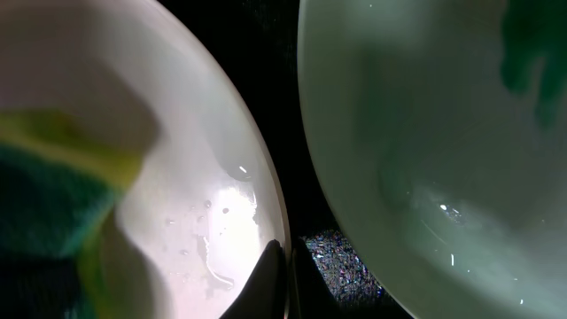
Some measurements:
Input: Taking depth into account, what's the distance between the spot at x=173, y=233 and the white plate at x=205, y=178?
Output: ~2.7 centimetres.
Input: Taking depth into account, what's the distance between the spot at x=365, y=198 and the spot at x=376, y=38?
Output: ~4.6 centimetres.
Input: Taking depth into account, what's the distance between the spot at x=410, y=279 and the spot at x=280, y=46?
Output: ~8.5 centimetres.
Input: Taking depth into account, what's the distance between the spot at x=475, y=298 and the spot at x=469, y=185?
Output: ~3.6 centimetres.
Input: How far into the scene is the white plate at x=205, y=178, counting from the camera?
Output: ~10.2 centimetres.
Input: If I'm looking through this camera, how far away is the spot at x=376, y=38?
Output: ~7.8 centimetres.
